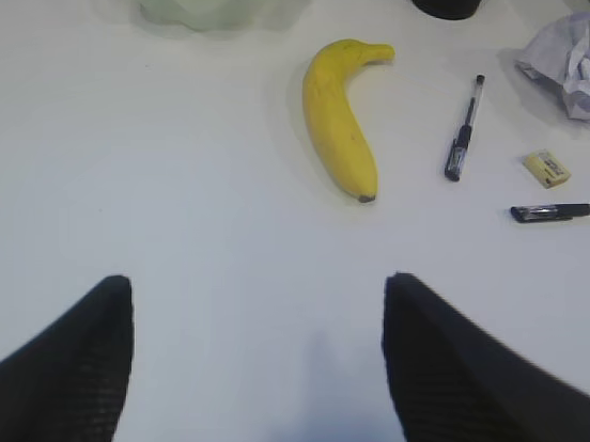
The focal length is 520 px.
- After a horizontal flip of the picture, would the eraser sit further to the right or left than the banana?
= left
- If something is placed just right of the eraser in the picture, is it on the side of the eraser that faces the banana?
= no
